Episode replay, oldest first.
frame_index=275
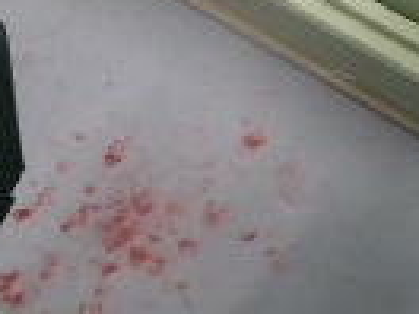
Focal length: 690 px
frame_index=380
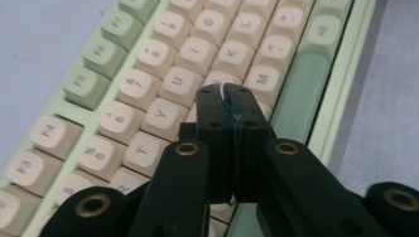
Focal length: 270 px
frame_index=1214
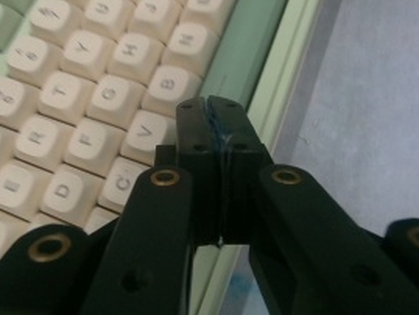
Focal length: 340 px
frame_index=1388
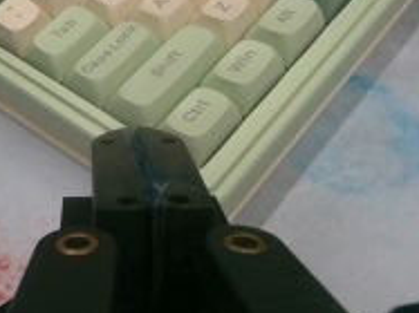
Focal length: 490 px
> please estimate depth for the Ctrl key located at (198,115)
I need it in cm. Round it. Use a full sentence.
Looking through the camera, the Ctrl key located at (198,115) is about 14 centimetres away.
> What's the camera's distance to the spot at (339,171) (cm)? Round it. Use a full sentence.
From the lens, the spot at (339,171) is about 17 centimetres away.
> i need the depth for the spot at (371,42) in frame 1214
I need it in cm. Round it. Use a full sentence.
The camera sees the spot at (371,42) in frame 1214 at a depth of 14 centimetres.
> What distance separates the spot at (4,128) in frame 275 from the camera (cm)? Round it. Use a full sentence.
The spot at (4,128) in frame 275 has a depth from the camera of 10 centimetres.
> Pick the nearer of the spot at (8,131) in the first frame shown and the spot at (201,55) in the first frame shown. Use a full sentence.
In the comparison between the spot at (8,131) in the first frame shown and the spot at (201,55) in the first frame shown, the closer to the camera is the spot at (8,131) in the first frame shown.
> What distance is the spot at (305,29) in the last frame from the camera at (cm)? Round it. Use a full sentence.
The range from the camera to the spot at (305,29) in the last frame is 17 centimetres.
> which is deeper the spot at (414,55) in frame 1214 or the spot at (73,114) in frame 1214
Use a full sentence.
From the camera's viewpoint, the farther of the spot at (414,55) in frame 1214 and the spot at (73,114) in frame 1214 is the spot at (414,55) in frame 1214.
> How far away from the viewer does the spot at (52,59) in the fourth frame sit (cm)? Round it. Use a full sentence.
Seen from the camera, the spot at (52,59) in the fourth frame lies at a depth of 16 centimetres.
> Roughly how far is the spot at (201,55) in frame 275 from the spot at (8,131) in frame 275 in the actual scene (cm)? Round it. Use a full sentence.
As the crow flies, the spot at (201,55) in frame 275 to the spot at (8,131) in frame 275 is 7 centimetres.
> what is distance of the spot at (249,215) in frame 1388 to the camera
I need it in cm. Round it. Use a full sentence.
The camera sees the spot at (249,215) in frame 1388 at a depth of 16 centimetres.
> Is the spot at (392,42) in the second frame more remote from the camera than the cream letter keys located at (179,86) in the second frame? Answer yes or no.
yes
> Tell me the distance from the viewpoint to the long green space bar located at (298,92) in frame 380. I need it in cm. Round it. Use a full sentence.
The long green space bar located at (298,92) in frame 380 appears at a camera distance of 12 centimetres.
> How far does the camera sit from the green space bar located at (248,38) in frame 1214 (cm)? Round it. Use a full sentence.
Measured from the camera, the green space bar located at (248,38) in frame 1214 is 12 centimetres away.
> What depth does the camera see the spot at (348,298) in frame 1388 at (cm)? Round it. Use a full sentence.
In camera coordinates, the spot at (348,298) in frame 1388 has a depth of 14 centimetres.
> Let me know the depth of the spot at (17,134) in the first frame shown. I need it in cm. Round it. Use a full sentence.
The camera depth at the spot at (17,134) in the first frame shown is 11 centimetres.
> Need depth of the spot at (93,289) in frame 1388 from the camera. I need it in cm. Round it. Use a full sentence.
The range from the camera to the spot at (93,289) in frame 1388 is 6 centimetres.
